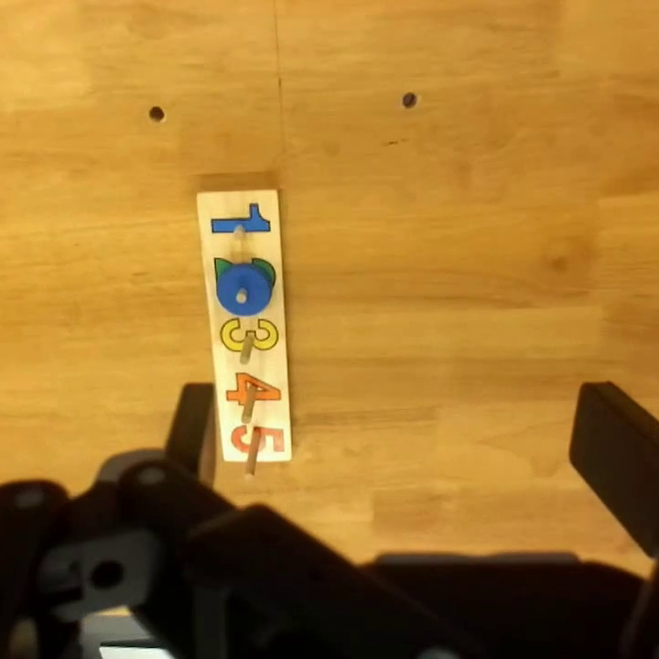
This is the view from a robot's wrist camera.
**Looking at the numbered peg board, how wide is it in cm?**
~5.6 centimeters.

